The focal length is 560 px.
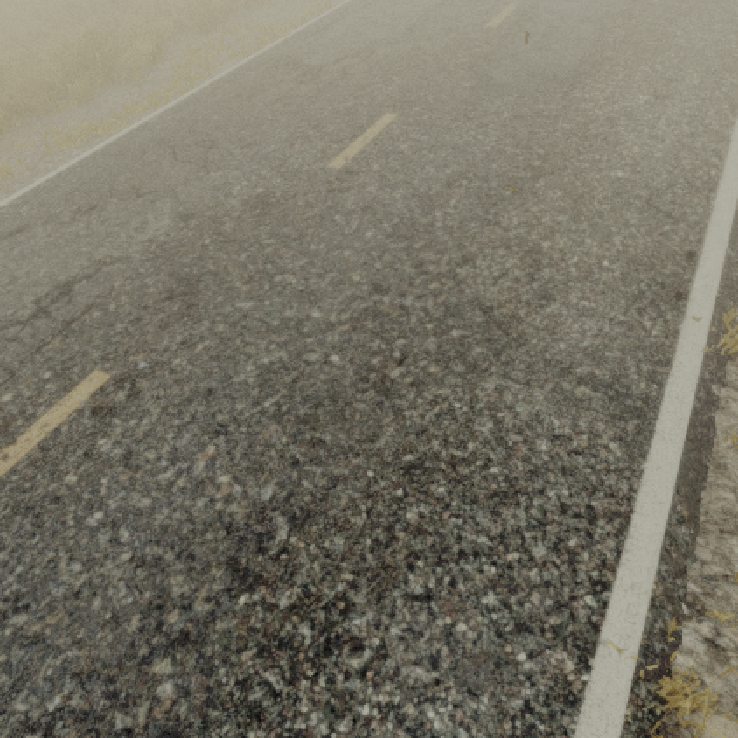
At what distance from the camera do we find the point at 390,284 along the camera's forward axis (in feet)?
15.3

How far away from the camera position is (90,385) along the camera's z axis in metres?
3.91

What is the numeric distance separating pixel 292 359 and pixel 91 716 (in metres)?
2.47

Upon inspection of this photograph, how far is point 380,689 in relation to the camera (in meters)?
2.50

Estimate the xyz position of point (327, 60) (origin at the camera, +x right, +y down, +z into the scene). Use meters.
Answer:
(-0.69, -4.78, 8.99)

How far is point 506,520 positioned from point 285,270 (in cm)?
282

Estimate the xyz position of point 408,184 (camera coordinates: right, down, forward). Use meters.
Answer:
(0.36, -1.84, 5.84)

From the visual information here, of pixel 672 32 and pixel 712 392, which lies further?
pixel 672 32

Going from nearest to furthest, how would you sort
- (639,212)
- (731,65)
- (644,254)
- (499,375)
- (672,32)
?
(499,375), (644,254), (639,212), (731,65), (672,32)

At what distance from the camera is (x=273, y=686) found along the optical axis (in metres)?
2.49

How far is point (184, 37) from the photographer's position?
462 inches

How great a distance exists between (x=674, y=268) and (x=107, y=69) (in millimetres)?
9995

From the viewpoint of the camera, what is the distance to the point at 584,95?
7209 mm

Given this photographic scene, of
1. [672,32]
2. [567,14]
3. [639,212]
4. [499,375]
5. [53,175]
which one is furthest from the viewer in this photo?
[567,14]

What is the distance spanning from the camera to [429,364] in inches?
157

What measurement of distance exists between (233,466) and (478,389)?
1.69 meters

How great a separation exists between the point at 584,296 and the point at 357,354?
1.82m

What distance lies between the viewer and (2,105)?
891cm

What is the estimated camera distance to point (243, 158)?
6579mm

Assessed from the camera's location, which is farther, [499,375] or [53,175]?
[53,175]

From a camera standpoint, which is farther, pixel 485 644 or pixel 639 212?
pixel 639 212

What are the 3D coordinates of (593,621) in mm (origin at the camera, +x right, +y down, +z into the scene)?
(1069, 1229, 2773)

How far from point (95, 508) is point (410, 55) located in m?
8.11
